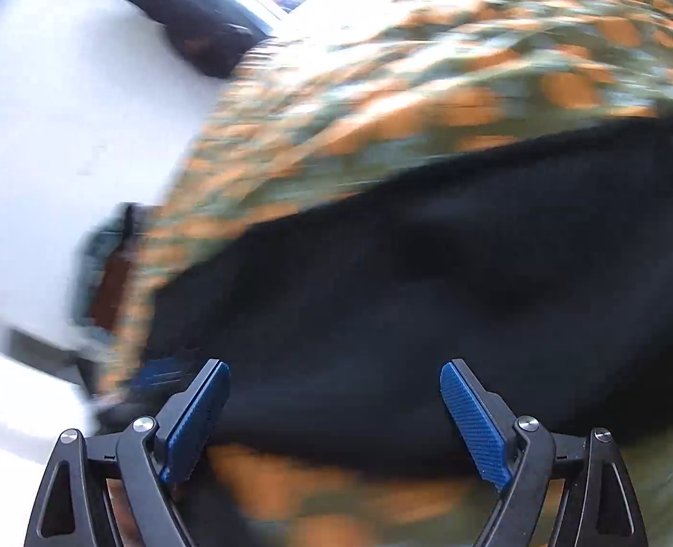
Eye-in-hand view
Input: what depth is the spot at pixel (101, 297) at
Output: It's 54.0 inches away.
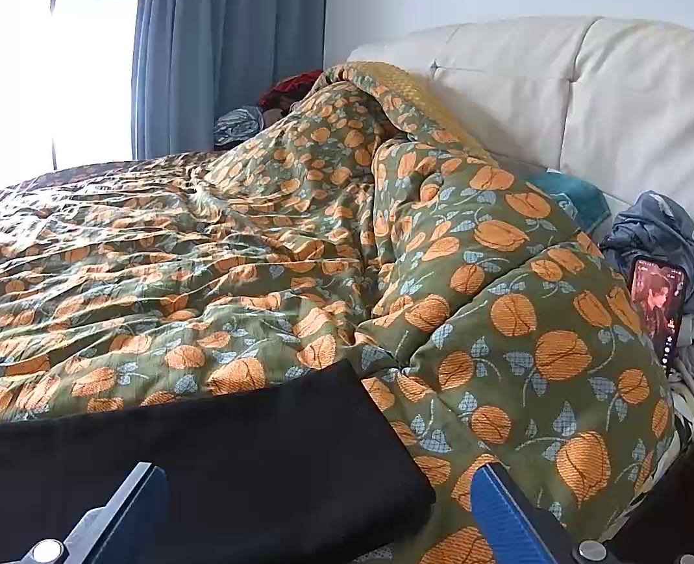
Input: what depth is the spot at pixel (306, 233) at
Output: It's 25.6 inches away.
